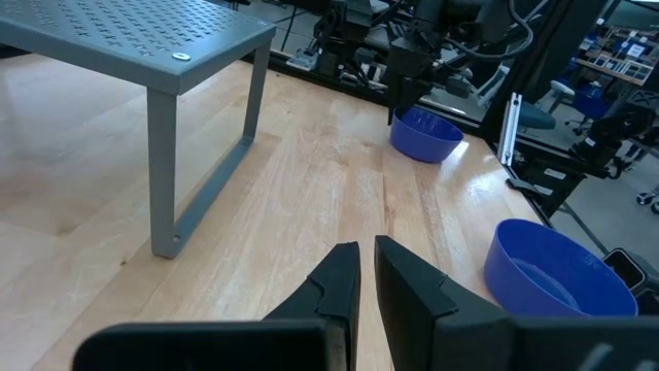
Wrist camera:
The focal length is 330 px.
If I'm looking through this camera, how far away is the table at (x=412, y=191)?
~0.441 meters
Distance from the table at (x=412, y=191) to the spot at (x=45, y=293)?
~0.374 meters
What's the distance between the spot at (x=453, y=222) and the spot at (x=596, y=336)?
~0.393 meters
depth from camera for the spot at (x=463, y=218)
~0.422 meters
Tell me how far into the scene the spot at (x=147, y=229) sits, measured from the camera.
~0.263 meters
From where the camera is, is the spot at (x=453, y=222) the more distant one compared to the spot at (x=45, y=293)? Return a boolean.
true
